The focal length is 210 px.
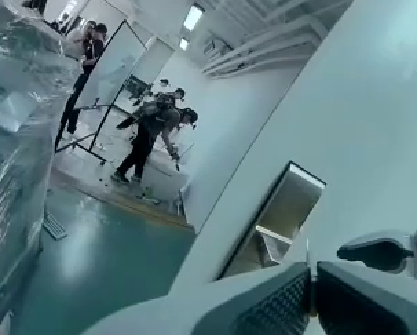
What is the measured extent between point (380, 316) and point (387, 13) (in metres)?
0.42

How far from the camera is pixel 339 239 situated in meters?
0.29

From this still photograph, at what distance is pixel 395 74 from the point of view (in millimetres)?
226

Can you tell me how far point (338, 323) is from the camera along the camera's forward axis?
6.9 centimetres

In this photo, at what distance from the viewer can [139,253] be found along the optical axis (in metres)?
1.79

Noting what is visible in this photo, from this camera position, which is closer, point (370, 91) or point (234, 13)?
point (370, 91)

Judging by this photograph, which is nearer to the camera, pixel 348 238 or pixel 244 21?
pixel 348 238

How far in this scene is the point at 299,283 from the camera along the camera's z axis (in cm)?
8.3

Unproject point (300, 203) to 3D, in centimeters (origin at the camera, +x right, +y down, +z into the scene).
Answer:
(12.7, 5.3, 27.4)

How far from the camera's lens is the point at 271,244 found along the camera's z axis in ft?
0.94

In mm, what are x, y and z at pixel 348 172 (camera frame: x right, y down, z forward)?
(210, 10, 266)

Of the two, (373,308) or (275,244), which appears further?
(275,244)

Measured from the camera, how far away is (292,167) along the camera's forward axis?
10.51 inches

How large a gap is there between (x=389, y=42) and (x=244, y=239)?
397 millimetres

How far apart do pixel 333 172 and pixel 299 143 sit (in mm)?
75

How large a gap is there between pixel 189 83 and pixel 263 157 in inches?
163.92

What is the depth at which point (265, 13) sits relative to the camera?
1.78 meters
